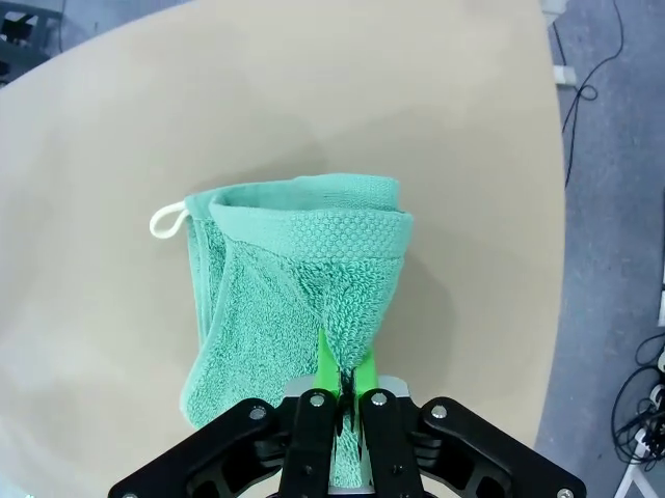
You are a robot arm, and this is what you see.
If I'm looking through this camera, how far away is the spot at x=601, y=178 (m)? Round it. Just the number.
0.99
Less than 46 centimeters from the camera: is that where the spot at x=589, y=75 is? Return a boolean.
False
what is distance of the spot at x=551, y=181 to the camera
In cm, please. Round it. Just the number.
21
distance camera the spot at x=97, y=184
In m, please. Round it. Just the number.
0.27
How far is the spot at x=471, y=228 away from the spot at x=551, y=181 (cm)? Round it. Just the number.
6
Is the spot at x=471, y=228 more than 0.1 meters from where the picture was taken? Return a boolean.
True
